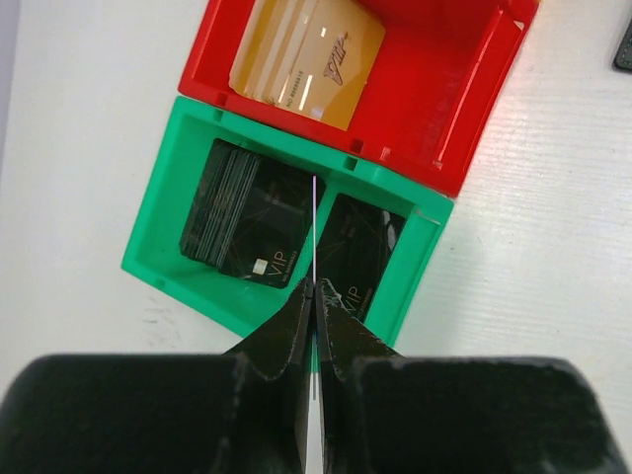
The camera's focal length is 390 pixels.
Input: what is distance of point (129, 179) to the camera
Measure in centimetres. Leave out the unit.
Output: 35.3
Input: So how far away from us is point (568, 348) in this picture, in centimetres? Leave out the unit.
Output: 24.2
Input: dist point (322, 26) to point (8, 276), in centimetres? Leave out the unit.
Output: 40.5
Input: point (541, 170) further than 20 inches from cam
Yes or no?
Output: no
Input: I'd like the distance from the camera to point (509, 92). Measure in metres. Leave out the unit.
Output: 0.252
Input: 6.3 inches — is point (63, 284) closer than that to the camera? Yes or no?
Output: no
